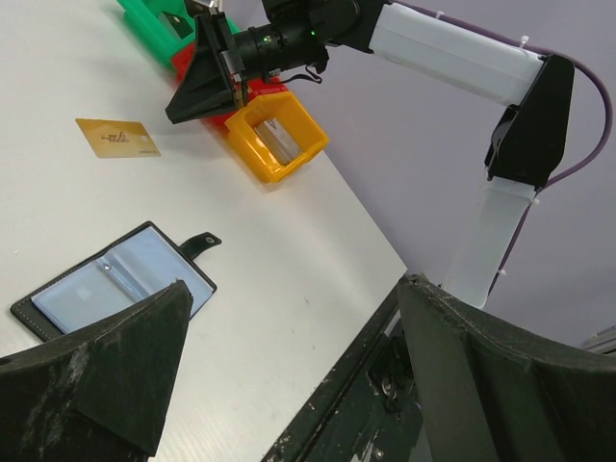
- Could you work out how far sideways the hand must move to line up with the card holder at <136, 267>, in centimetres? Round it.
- From here, 16 centimetres to the left.
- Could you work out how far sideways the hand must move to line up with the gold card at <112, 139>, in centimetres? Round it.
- From here, 22 centimetres to the left.
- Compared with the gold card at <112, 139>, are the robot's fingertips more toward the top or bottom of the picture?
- The robot's fingertips are nearer the bottom of the picture than the gold card at <112, 139>.
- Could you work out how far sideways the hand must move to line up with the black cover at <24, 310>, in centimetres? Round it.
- From here, 20 centimetres to the left.
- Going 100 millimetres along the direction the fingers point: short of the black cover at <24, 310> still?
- No
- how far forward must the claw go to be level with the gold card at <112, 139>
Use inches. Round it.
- Roughly 11 inches ahead of the tips.
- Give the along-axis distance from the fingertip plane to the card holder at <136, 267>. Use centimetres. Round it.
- It's 12 centimetres.
